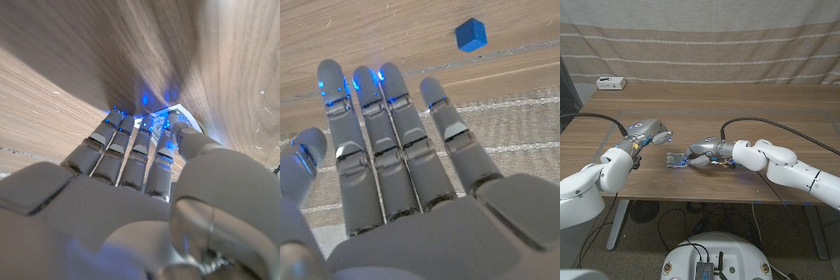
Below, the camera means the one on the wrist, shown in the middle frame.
For the small blue block @ column 471, row 34, is its width over 0.07 m?
No
